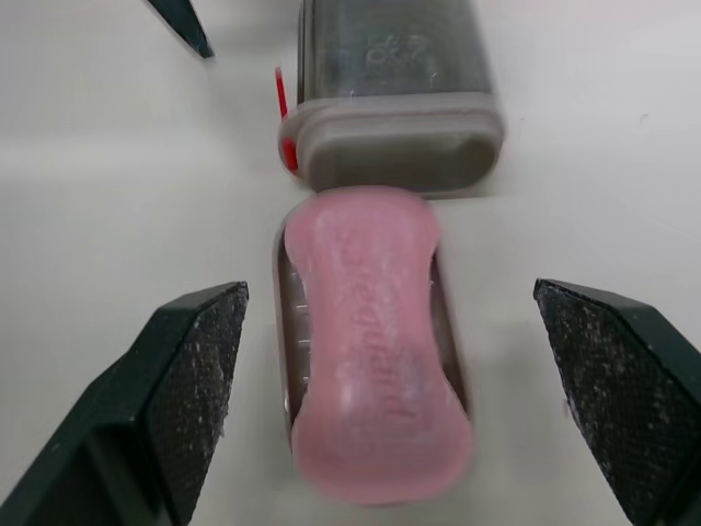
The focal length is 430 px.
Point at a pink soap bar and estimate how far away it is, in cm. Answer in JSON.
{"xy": [383, 432], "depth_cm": 8.8}
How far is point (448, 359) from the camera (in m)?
0.11
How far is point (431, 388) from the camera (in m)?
0.09
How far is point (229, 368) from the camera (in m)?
0.09
